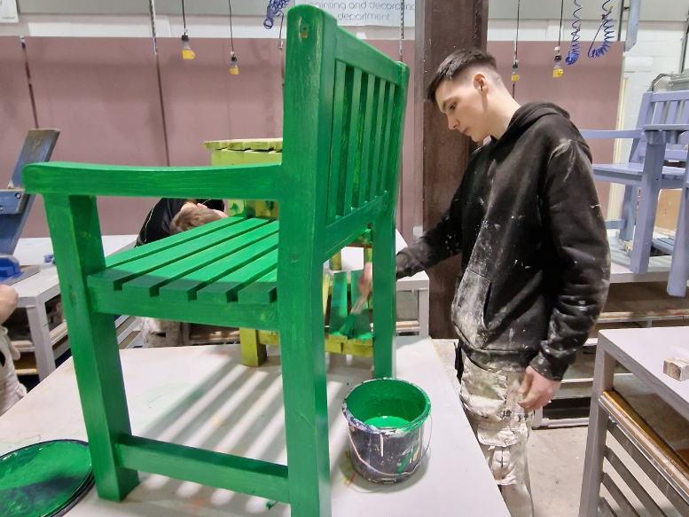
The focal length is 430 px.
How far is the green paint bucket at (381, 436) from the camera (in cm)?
75.9
